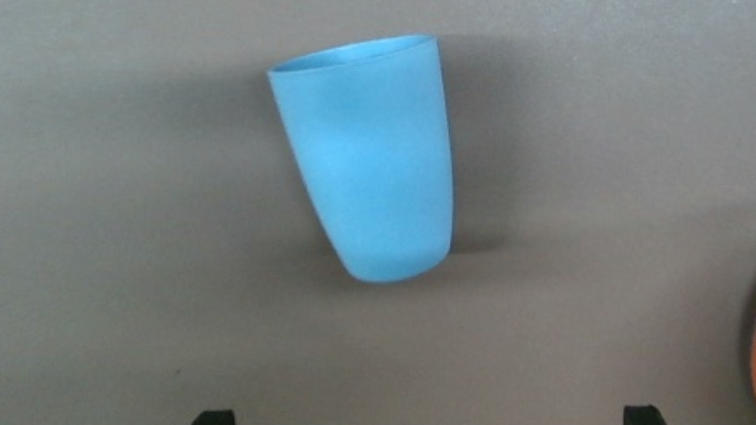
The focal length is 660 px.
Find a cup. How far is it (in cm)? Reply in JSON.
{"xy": [362, 111], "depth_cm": 27.4}
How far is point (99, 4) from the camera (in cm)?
32.9
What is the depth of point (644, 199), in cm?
34.5
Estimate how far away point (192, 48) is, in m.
0.333
